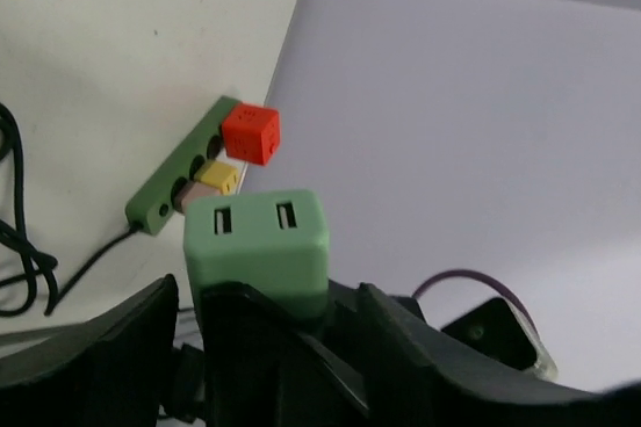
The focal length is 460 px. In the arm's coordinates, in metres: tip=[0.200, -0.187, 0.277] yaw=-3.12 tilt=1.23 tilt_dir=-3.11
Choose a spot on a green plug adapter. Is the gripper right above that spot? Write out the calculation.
Green plug adapter: pixel (261, 239)
Where the gripper would land: (267, 290)
Gap right in the picture ≈ -0.005 m
Gap up in the picture ≈ 0.033 m
Picture right, in the arm's axes = (cos(yaw), sin(yaw)) = (cos(-3.12), sin(-3.12)) = (-1.000, -0.022)
Picture up, in the arm's axes = (-sin(yaw), cos(yaw)) = (0.022, -1.000)
Move = gap right × picture right + gap up × picture up = -0.005 × (-1.000, -0.022) + 0.033 × (0.022, -1.000) = (0.006, -0.033) m
Goal = tip + move = (0.200, -0.187) + (0.006, -0.033) = (0.206, -0.220) m
Distance to move = √(0.006² + (-0.033)²) = 0.034 m
Lined up (within 0.02 m)? 0.034 ≥ 0.02, so no
